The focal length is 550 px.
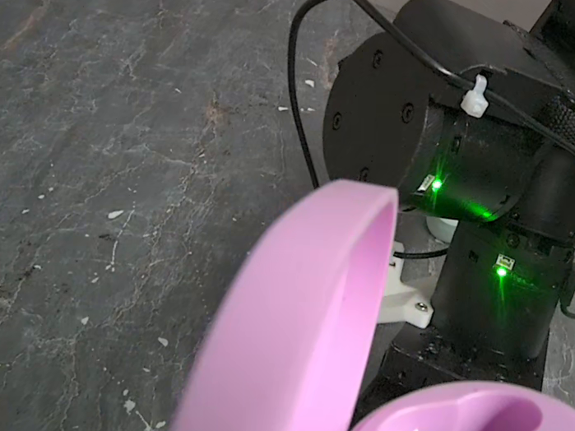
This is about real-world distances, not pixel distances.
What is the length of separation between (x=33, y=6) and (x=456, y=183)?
20.71 inches

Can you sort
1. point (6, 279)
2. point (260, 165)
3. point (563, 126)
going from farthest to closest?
1. point (260, 165)
2. point (6, 279)
3. point (563, 126)

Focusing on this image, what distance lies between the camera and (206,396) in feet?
0.203

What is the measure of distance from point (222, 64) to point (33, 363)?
0.290 m

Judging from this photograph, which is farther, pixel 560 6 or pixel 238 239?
pixel 238 239

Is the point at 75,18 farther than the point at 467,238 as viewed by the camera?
Yes

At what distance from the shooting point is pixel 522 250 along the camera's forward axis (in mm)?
215

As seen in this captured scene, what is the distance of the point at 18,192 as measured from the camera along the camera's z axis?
45.2 centimetres

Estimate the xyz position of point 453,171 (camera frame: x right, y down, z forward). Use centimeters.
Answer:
(5.2, -1.3, 17.1)

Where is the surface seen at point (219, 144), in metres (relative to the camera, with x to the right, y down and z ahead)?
(-0.049, -0.056, 0.493)

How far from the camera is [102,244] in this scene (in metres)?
0.426

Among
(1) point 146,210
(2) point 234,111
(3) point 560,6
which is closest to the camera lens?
(3) point 560,6

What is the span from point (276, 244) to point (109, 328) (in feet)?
1.100

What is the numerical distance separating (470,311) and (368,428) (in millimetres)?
166

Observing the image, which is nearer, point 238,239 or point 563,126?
point 563,126

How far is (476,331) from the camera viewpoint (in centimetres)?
22.9

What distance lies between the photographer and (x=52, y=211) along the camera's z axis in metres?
0.442

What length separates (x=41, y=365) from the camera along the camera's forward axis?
373 mm

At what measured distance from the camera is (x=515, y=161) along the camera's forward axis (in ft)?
0.588

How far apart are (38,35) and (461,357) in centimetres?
47.8

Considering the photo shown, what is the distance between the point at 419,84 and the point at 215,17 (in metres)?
0.486

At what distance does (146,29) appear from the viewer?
0.587 m

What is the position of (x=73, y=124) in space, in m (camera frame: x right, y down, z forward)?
(-0.150, -0.067, 0.497)
